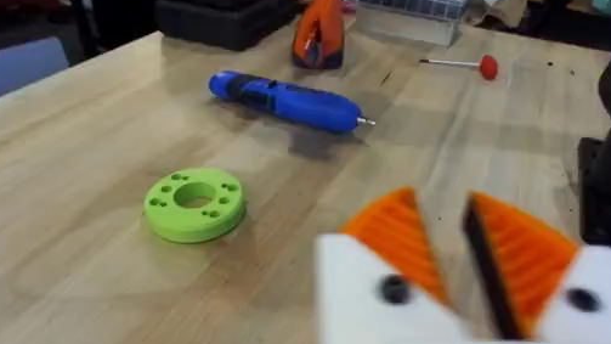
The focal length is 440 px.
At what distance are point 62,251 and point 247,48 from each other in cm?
47.4

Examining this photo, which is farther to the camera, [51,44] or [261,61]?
[51,44]

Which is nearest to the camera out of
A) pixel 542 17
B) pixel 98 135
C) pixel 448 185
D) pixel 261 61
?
pixel 448 185

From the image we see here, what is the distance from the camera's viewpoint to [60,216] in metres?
0.41

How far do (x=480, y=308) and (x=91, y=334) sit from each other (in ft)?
0.95

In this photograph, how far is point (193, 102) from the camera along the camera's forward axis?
1.971ft

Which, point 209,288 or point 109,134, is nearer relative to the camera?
point 209,288

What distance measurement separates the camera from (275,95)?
546mm

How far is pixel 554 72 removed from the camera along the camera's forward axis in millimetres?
725

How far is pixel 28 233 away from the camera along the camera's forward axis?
1.304ft

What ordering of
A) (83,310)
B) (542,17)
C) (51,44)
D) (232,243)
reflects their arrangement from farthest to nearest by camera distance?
(542,17) → (51,44) → (232,243) → (83,310)

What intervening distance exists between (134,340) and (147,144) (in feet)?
0.85

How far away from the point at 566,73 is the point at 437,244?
513mm

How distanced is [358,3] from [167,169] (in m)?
0.53

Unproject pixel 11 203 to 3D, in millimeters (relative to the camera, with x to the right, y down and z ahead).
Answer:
(-273, 30, 430)

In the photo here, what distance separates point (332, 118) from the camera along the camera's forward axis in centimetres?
51.9

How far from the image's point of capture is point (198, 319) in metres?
0.33

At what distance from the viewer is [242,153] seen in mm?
505

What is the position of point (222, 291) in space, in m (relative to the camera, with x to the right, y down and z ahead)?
(-0.064, 0.094, 0.349)

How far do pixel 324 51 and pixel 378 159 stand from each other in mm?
244

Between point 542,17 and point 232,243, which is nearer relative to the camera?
point 232,243

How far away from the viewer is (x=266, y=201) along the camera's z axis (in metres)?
0.44

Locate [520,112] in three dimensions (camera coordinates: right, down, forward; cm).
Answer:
(30.3, -8.4, 60.7)
